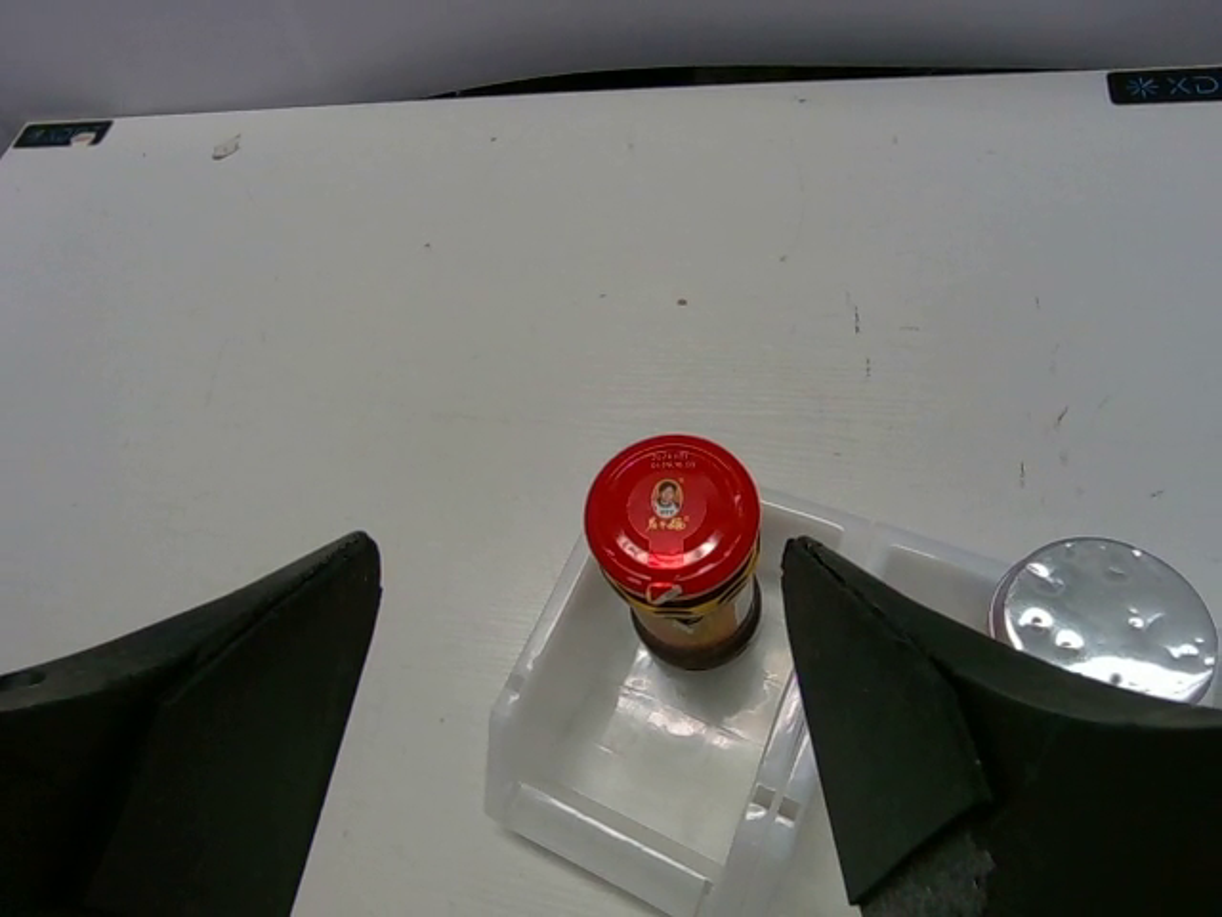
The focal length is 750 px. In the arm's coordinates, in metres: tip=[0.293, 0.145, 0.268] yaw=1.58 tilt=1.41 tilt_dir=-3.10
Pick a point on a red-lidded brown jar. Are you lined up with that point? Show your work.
Red-lidded brown jar: at (673, 505)
Going straight down, the gripper lands at: (702, 756)
Offset right in the picture ~ 0.006 m, after correcting for the viewing angle (in raw pixels, the point is left of the landing spot)
Offset up in the picture ~ 0.067 m
Picture right, in the arm's axes = (cos(yaw), sin(yaw)) = (cos(1.58), sin(1.58)) = (-0.009, 1.000)
Picture up, in the arm's axes = (-sin(yaw), cos(yaw)) = (-1.000, -0.009)
Move = offset right * picture right + offset up * picture up = 0.006 * (-0.009, 1.000) + 0.067 * (-1.000, -0.009) = (-0.067, 0.005) m
New position = tip + move = (0.293, 0.145) + (-0.067, 0.005) = (0.226, 0.150) m
Distance to move = sqrt((-0.067)**2 + 0.005**2) = 0.067 m
Lined up (within 0.02 m)? 0.067 >= 0.02, so no
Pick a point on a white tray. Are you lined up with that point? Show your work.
White tray: at (663, 778)
Going straight down, the gripper lands at: (702, 756)
Offset right in the picture ~ -0.019 m
Offset up in the picture ~ -0.010 m
Picture right, in the arm's axes = (cos(yaw), sin(yaw)) = (cos(1.58), sin(1.58)) = (-0.009, 1.000)
Picture up, in the arm's axes = (-sin(yaw), cos(yaw)) = (-1.000, -0.009)
Move = offset right * picture right + offset up * picture up = -0.019 * (-0.009, 1.000) + (-0.010) * (-1.000, -0.009) = (0.010, -0.019) m
New position = tip + move = (0.293, 0.145) + (0.010, -0.019) = (0.303, 0.126) m
Distance to move = sqrt(0.010**2 + (-0.019)**2) = 0.021 m
Lined up (within 0.02 m)? 0.021 >= 0.02, so no
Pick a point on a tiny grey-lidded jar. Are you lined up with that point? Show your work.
Tiny grey-lidded jar: at (1093, 606)
Going straight down, the gripper lands at: (702, 756)
Offset right in the picture ~ 0.133 m
Offset up in the picture ~ 0.016 m
Picture right, in the arm's axes = (cos(yaw), sin(yaw)) = (cos(1.58), sin(1.58)) = (-0.009, 1.000)
Picture up, in the arm's axes = (-sin(yaw), cos(yaw)) = (-1.000, -0.009)
Move = offset right * picture right + offset up * picture up = 0.133 * (-0.009, 1.000) + 0.016 * (-1.000, -0.009) = (-0.017, 0.133) m
New position = tip + move = (0.293, 0.145) + (-0.017, 0.133) = (0.276, 0.278) m
Distance to move = sqrt((-0.017)**2 + 0.133**2) = 0.134 m
Lined up (within 0.02 m)? 0.134 >= 0.02, so no
